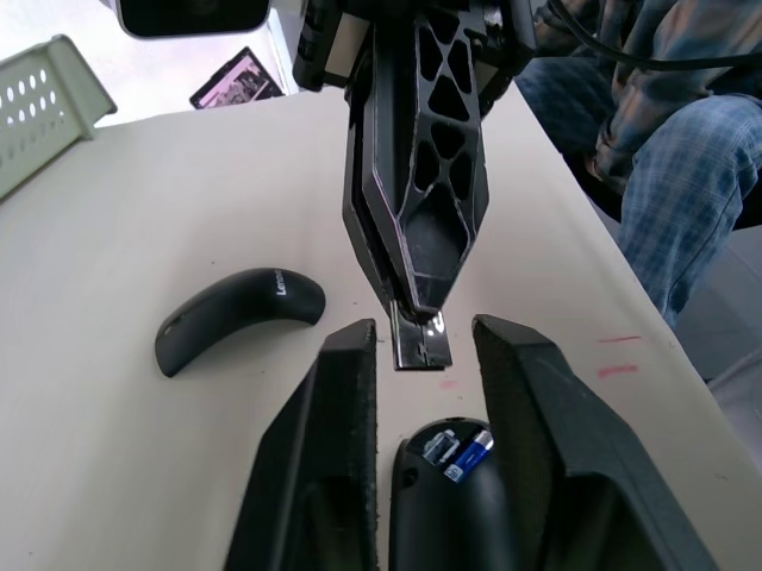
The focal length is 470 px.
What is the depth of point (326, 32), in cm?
12.3
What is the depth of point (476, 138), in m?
0.107
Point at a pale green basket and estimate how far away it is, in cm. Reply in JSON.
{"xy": [42, 107], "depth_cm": 55.3}
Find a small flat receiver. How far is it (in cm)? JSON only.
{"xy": [419, 346], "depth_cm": 9.6}
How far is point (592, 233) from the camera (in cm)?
31.9
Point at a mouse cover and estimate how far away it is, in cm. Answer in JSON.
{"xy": [239, 314], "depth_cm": 28.6}
